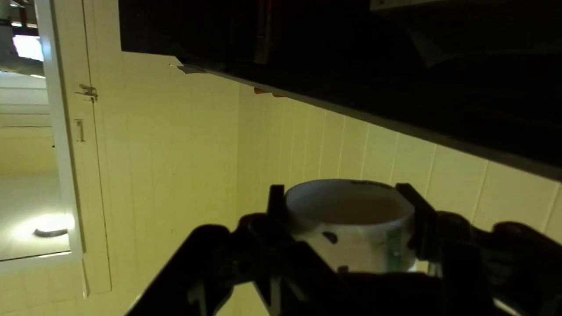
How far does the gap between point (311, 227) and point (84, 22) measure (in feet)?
4.199

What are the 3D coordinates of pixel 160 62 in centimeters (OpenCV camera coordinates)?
(-46.1, -36.5, 121.1)

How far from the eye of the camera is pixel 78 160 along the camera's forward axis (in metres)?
1.215

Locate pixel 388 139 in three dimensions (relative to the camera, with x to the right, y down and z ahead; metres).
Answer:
(0.194, -0.037, 0.593)

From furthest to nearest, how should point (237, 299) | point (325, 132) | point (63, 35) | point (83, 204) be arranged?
point (237, 299) > point (83, 204) > point (63, 35) > point (325, 132)

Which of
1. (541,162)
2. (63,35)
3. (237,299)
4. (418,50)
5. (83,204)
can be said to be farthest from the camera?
(237,299)

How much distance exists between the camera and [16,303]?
1.282 metres

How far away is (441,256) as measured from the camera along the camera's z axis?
95 mm

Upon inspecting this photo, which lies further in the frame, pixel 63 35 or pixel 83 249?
pixel 83 249

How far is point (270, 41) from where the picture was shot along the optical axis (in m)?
0.350

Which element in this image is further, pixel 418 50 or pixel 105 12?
pixel 105 12

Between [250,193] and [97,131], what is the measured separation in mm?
623

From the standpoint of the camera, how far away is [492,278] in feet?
0.381

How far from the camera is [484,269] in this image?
0.298ft

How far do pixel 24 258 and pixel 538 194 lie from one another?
5.243ft

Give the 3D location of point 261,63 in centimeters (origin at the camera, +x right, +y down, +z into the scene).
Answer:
(-2.5, -11.1, 37.0)

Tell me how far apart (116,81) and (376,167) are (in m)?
1.011

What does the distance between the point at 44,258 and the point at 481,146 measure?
1584 millimetres

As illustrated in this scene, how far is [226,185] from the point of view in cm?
145.7

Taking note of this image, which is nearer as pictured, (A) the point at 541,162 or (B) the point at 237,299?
(A) the point at 541,162

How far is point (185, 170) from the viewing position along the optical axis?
1370 mm

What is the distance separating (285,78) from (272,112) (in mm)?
761

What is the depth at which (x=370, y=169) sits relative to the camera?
64.5 centimetres
